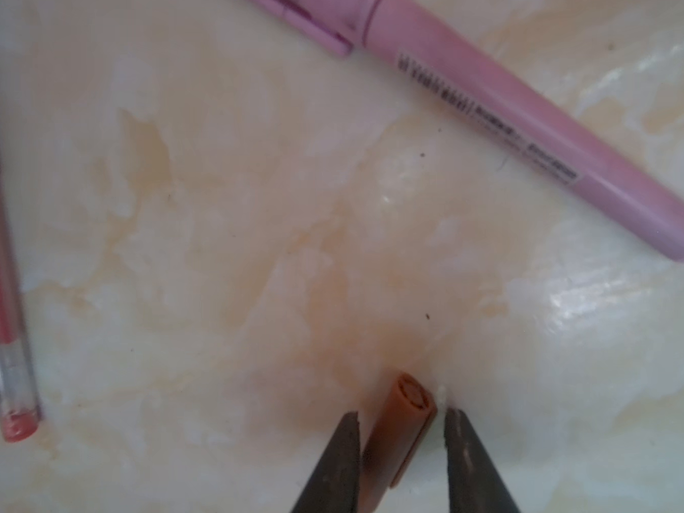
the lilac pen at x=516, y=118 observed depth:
6.0 centimetres.
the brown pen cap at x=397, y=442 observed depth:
9.2 centimetres.
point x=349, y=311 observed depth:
9.5 centimetres.
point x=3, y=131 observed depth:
11.1 centimetres.
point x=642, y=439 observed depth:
8.1 centimetres.
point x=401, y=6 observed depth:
6.2 centimetres.
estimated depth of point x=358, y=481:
9.6 centimetres.
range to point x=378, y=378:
9.9 centimetres.
